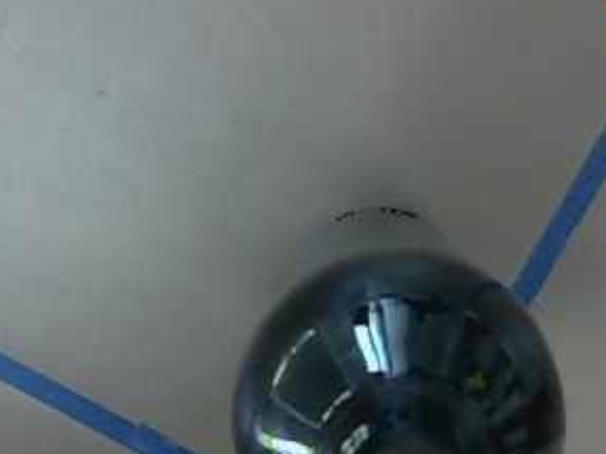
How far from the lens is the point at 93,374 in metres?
0.381

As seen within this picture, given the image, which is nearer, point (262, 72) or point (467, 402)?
point (467, 402)

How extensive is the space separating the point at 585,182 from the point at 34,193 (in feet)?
0.675

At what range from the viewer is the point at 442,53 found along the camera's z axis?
35.3 cm

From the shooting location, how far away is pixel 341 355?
0.201 metres

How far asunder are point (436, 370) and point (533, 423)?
0.088 feet

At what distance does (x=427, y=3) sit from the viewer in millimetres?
351

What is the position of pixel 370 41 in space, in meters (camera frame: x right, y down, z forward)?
(0.025, -0.068, 0.354)

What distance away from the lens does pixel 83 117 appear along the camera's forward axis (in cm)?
36.6

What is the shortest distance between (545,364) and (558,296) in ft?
0.526

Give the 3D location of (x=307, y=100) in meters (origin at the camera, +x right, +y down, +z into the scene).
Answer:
(0.002, -0.047, 0.359)

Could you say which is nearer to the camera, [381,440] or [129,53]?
[381,440]

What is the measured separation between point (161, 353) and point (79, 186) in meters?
0.071

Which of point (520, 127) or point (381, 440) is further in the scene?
point (520, 127)

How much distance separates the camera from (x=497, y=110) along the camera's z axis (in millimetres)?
355

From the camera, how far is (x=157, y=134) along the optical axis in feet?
1.198

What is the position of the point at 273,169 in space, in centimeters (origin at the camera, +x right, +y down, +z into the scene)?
(-1.1, -2.1, 36.4)

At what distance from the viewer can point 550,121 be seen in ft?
1.161

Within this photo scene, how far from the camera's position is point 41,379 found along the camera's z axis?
1.255ft

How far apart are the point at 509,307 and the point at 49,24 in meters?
0.224

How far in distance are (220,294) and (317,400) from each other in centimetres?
17.7

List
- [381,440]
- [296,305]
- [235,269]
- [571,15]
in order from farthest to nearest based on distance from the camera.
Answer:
[235,269], [571,15], [296,305], [381,440]

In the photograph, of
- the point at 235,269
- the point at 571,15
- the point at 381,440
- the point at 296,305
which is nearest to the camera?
the point at 381,440
